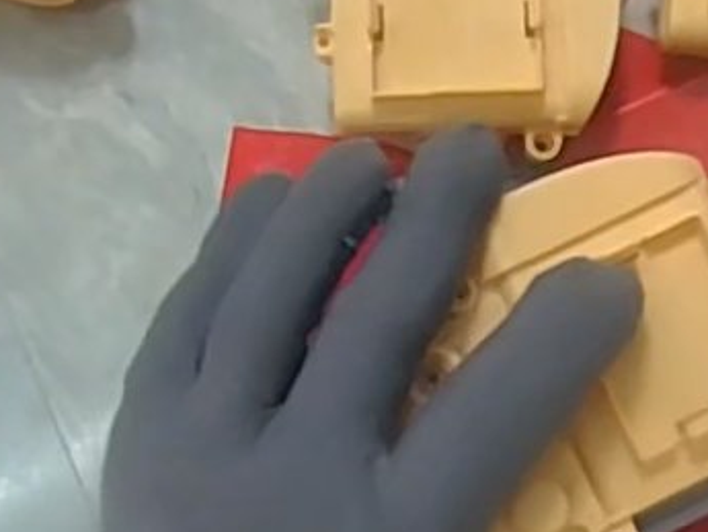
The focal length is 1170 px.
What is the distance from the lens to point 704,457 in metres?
0.228

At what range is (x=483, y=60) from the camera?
10.51 inches

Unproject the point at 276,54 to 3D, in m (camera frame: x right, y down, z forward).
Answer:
(-0.020, -0.055, 0.303)

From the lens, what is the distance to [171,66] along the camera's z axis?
1.003 feet

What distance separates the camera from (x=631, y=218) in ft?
0.769

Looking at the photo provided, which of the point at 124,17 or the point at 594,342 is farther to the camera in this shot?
the point at 124,17

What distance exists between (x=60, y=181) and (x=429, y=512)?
0.484 ft

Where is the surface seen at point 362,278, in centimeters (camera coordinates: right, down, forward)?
(0.2, 0.2, 22.5)

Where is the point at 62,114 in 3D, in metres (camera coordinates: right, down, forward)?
(-0.074, -0.039, 0.307)

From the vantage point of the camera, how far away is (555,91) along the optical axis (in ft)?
0.869

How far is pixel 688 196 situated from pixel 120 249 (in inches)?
5.72

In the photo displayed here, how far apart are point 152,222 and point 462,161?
103 millimetres

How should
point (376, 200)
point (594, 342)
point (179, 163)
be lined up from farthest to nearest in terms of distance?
point (179, 163)
point (376, 200)
point (594, 342)

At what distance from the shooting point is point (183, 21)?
306mm

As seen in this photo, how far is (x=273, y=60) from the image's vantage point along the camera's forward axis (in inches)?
11.92

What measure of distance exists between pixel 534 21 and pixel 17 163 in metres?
0.136

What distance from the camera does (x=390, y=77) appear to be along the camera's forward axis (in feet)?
0.879

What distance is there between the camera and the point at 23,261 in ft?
1.000

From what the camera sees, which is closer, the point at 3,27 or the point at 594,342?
the point at 594,342

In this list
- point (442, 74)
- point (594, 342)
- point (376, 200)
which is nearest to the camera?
point (594, 342)

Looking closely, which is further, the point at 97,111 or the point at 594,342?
the point at 97,111

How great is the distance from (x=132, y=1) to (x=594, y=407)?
16.2 cm

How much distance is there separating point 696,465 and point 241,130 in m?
0.143
